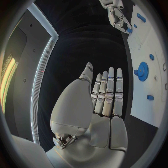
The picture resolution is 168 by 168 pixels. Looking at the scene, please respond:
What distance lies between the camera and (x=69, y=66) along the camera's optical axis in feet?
2.413

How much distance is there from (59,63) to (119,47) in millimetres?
1065

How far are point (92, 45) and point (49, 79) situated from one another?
0.928 meters

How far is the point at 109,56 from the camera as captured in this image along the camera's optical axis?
1.923 feet

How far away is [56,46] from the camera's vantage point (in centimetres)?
105.5

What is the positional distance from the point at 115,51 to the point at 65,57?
837 millimetres

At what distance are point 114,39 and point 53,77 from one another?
123.6 cm

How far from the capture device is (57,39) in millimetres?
1145

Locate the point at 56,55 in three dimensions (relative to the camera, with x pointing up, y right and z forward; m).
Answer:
(0.539, -0.646, 0.944)

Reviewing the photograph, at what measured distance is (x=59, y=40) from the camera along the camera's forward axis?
1098mm

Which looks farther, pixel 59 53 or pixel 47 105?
pixel 59 53

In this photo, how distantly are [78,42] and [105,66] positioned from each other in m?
0.651

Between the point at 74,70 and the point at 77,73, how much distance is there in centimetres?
5.6

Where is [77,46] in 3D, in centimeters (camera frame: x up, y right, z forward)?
(56.2, -11.6, 79.5)

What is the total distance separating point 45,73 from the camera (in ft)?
2.996

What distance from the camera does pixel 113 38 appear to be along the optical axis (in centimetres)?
63.3

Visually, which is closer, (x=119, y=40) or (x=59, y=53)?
(x=119, y=40)

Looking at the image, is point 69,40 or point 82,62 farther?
point 69,40

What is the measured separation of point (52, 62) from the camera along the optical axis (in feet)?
3.001

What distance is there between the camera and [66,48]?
2.885 feet

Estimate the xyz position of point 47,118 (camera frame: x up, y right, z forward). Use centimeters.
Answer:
(-49.6, -65.5, 65.0)
